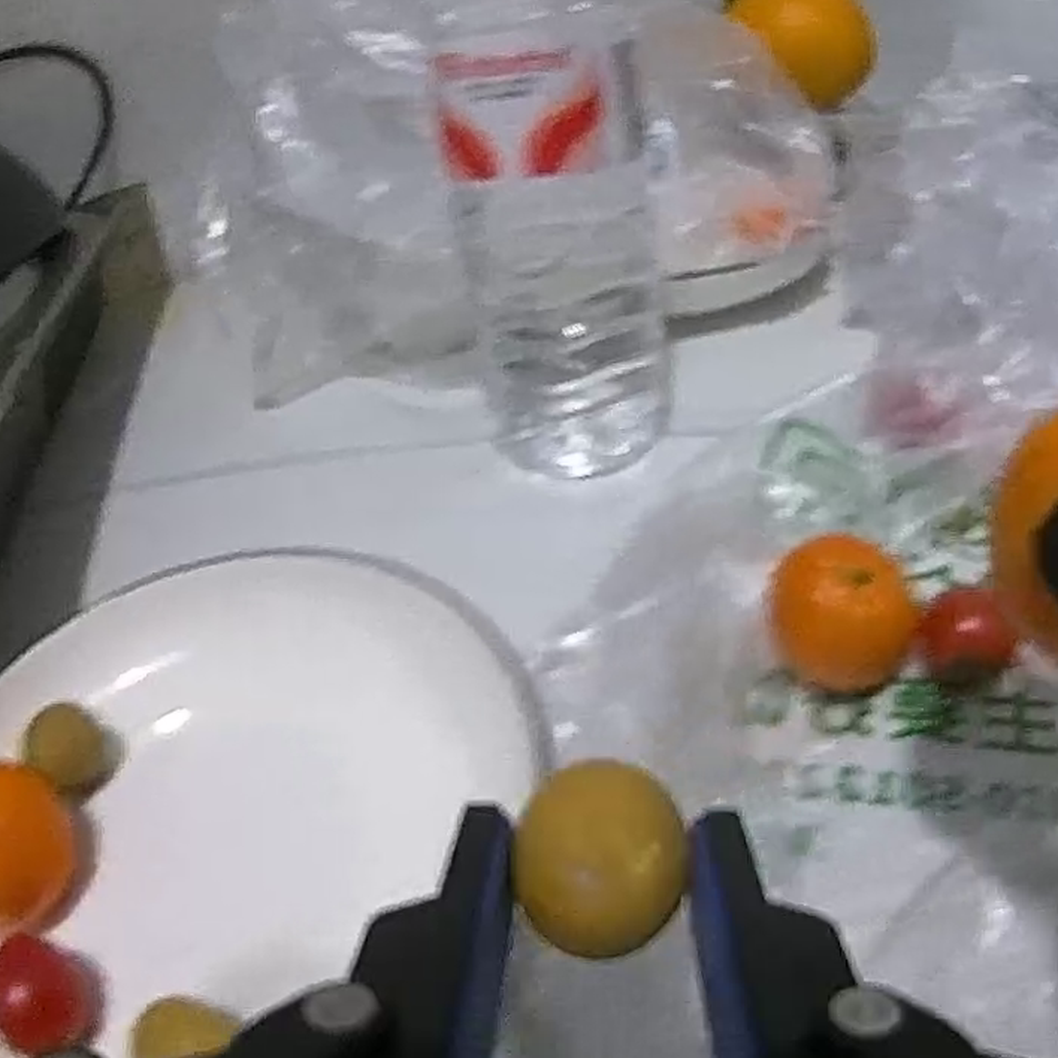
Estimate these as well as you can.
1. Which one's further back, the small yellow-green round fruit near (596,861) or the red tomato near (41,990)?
The red tomato.
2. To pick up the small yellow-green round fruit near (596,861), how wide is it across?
22 millimetres.
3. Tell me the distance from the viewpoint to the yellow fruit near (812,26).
444 millimetres.
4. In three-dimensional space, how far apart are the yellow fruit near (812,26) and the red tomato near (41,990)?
564 millimetres.
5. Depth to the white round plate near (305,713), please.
237 millimetres.
